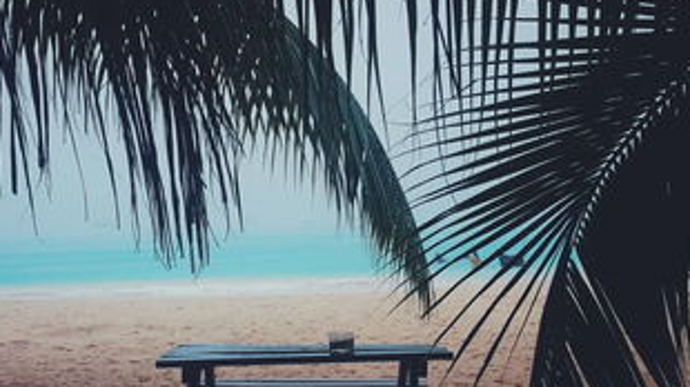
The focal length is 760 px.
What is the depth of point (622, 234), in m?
1.803
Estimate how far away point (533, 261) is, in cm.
178.1
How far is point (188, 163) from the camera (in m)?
1.359
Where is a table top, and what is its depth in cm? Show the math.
Location: (294, 354)
Endpoints: (159, 359), (450, 352)
Size in pixels = sqrt((450 - 159)**2 + (359 - 352)**2) = 291 px
Real size ~ 163.8 cm
Depth = focal length * real size / size in pixels = 760 * 163.8 / 291 = 427.8 cm
